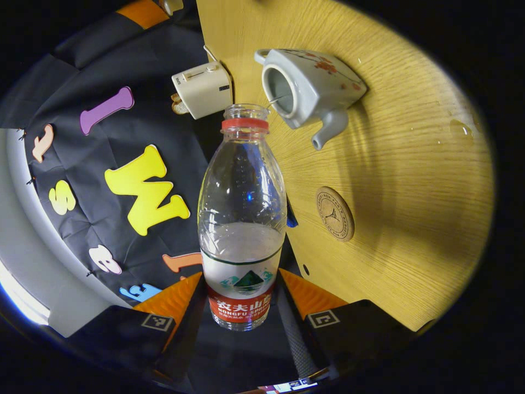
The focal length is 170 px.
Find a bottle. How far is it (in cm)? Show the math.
Position in the image: (241, 222)
Edges: (198, 217), (286, 217)
Size in the image = 286 - 198 = 88 px
Real size ≈ 5.1 cm
Depth = focal length · real size / size in the image = 170 · 5.1 / 88 = 9.9 cm
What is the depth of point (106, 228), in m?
0.592
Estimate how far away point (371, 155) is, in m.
0.117
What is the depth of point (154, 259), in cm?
63.7
